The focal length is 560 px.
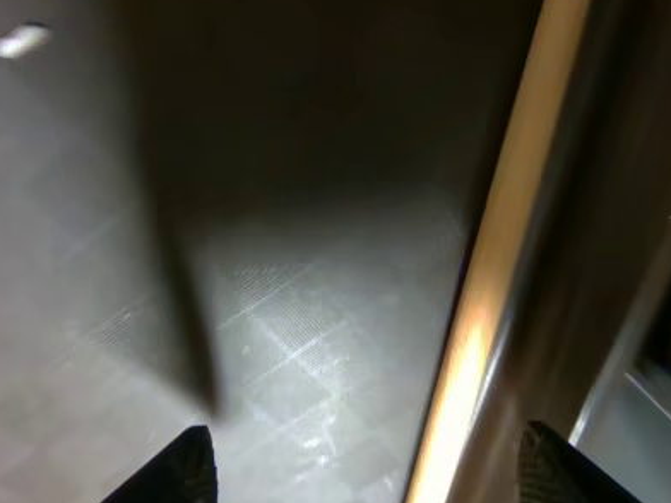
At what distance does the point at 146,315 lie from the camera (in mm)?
95

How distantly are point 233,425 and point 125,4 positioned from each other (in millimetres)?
73

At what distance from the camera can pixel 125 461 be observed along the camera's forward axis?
0.355ft

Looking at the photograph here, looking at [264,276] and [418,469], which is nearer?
[264,276]

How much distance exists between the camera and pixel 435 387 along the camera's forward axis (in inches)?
4.16

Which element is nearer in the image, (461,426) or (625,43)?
(625,43)

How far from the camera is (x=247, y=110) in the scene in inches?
3.20

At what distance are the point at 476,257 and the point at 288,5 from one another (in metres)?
0.049

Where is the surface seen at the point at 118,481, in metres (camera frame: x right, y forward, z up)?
(-0.042, 0.110, -0.045)

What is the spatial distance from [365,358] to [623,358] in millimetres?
49

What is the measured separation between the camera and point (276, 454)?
11.0cm

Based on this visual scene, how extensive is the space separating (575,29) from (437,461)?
0.270ft

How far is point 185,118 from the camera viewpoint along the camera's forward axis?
0.267ft

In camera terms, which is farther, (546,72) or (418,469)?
(418,469)

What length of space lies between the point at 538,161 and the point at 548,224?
1.2cm

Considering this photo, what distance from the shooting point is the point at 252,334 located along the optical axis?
0.319ft

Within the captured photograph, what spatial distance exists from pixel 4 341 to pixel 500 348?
0.281ft

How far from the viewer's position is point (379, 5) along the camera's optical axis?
0.250 feet

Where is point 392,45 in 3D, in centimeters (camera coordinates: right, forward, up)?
(0.8, 7.8, 2.9)

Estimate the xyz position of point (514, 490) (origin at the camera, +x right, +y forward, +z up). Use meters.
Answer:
(0.038, 0.114, -0.051)

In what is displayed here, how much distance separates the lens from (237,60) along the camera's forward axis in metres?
0.078
